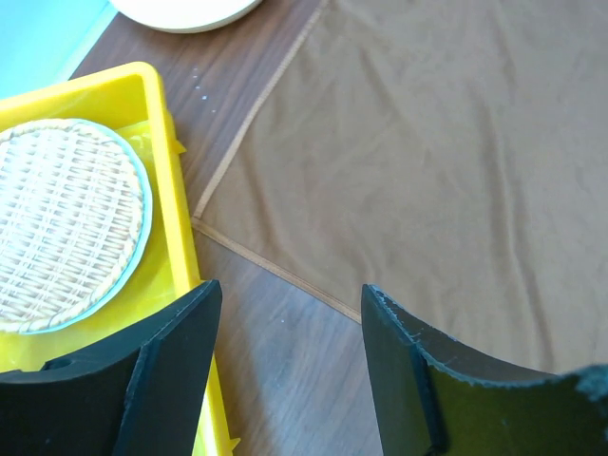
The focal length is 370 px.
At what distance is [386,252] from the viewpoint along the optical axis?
1.029 feet

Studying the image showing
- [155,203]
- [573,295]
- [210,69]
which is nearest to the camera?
[573,295]

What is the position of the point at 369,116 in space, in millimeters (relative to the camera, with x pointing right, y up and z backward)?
(54, 106, -342)

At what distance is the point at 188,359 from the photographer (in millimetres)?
108

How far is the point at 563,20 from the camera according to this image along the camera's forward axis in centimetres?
34.8

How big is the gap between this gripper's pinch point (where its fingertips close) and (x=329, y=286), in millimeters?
166

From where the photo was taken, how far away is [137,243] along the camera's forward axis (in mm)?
287

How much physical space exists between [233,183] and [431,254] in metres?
0.185

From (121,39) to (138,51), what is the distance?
0.088 ft

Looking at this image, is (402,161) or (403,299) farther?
(402,161)

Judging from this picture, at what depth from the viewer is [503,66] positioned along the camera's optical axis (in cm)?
34.2

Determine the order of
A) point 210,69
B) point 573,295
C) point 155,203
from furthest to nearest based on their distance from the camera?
point 210,69 > point 155,203 > point 573,295

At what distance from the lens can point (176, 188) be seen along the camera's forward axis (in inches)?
11.16

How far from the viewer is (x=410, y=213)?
0.319 metres

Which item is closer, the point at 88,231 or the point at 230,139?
the point at 88,231

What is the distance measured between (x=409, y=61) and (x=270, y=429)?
34.9 cm

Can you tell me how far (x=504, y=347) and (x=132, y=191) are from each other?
321 millimetres

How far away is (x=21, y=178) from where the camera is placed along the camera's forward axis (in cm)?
31.3

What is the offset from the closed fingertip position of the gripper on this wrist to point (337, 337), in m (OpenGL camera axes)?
(0.031, -0.063, -0.154)

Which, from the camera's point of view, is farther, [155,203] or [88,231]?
[155,203]

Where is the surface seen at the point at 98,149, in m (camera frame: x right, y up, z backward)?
(-0.179, 0.069, -0.310)

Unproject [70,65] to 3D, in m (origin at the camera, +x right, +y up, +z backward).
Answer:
(-0.253, 0.175, -0.387)

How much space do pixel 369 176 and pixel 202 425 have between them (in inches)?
9.11

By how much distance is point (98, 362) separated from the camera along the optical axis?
7.2 centimetres

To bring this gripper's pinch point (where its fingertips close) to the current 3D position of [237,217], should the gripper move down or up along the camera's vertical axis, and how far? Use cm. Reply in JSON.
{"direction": "up", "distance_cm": 3.7}

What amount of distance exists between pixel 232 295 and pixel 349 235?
0.113 m

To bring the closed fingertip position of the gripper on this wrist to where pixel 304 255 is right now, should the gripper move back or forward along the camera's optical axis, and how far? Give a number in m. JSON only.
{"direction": "forward", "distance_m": 0.171}
